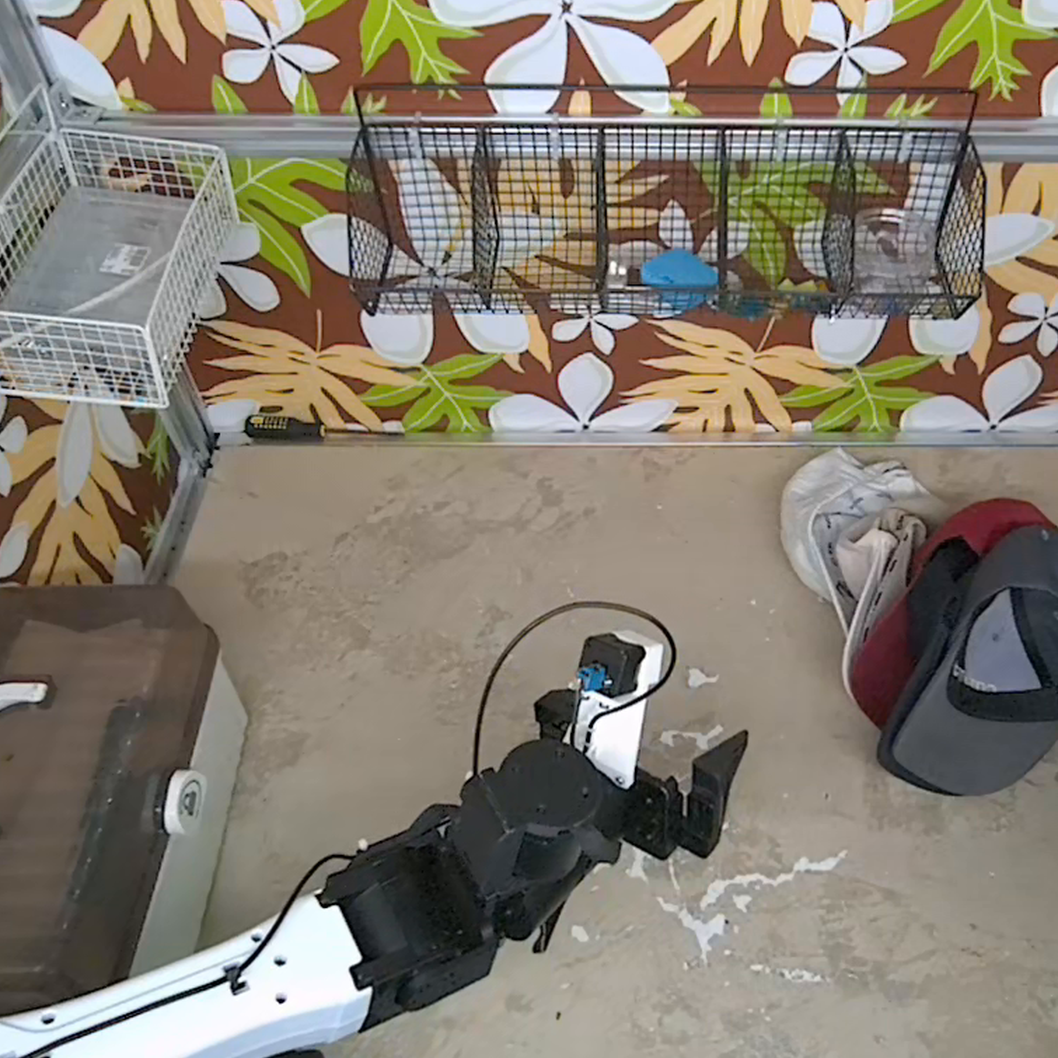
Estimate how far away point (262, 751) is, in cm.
97.5
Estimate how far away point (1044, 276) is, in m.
1.10
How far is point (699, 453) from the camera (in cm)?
123.2
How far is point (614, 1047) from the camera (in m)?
0.82
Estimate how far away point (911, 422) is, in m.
1.26
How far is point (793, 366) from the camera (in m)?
1.19
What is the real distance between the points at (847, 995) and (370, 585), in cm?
62.1
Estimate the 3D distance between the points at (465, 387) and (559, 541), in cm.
23.5
